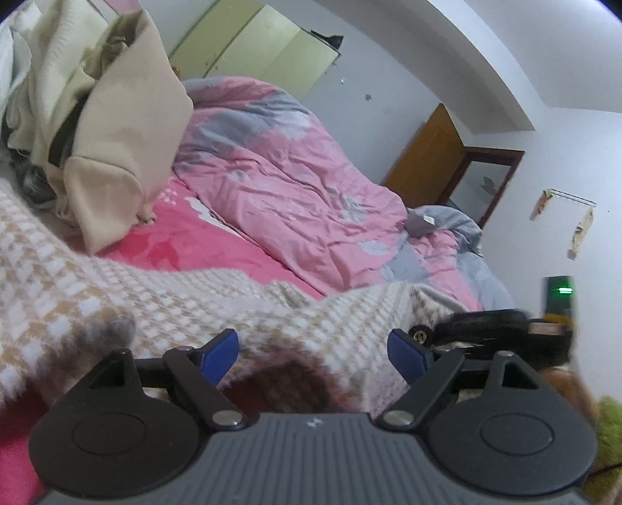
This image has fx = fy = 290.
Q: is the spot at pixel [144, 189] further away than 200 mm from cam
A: yes
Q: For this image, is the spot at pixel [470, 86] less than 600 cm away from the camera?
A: yes
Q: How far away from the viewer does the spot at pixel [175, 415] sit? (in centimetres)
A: 5.8 cm
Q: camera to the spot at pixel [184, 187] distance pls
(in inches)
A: 24.3 in
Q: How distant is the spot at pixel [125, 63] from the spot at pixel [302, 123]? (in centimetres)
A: 66.8 cm
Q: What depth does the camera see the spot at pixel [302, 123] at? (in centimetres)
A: 78.2 cm
